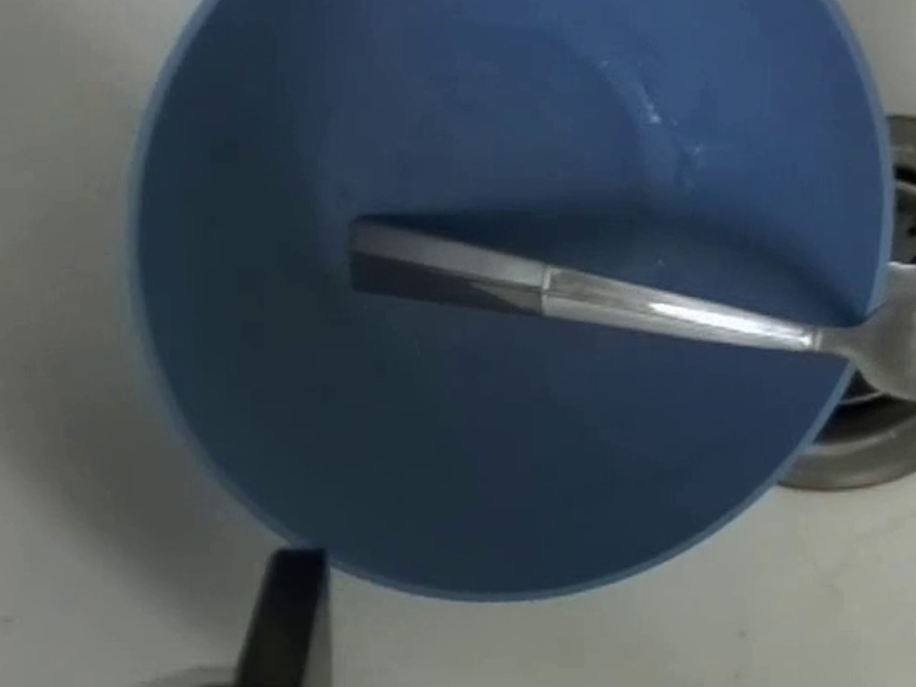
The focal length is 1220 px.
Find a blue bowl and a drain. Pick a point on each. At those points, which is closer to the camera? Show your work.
Blue bowl: pixel (491, 117), depth ≈ 32.0 cm
Drain: pixel (858, 467), depth ≈ 37.2 cm
Compare the depths: 32.0 < 37.2
Closer: blue bowl
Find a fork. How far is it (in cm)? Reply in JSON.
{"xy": [723, 324], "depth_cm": 30.2}
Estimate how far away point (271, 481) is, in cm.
29.4
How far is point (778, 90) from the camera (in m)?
0.280
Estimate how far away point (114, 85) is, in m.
0.307
